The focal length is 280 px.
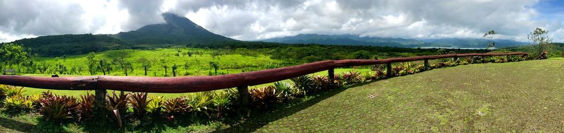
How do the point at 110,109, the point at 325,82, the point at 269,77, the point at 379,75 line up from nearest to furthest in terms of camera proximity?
the point at 110,109 → the point at 269,77 → the point at 325,82 → the point at 379,75

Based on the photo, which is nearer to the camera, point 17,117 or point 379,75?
point 17,117

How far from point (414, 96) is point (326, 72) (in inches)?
306

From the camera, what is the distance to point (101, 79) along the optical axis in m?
3.98

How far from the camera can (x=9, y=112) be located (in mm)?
4651

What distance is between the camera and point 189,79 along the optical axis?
4117 millimetres

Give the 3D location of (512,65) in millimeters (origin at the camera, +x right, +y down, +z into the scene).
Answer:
(10814, -65, 13152)

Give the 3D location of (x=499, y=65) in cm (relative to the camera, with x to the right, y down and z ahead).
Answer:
(1037, -7, 1335)

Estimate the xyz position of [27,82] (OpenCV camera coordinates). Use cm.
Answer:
(-421, 26, 463)

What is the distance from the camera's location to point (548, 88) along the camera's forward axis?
21.9 feet

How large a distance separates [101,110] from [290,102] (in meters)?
3.14

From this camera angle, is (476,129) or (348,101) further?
(348,101)

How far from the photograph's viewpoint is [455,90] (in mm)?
6354

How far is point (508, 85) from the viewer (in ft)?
23.0

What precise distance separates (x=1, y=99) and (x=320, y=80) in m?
6.39

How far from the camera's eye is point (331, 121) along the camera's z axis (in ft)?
14.4

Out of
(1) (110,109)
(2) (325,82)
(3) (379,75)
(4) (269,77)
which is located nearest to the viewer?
(1) (110,109)

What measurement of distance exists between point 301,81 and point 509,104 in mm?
3918

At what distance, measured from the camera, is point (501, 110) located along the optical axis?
467 cm

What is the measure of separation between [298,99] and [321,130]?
5.71 feet

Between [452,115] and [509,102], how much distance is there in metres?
1.67

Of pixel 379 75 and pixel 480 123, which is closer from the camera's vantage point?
pixel 480 123

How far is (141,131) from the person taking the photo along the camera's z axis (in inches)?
157
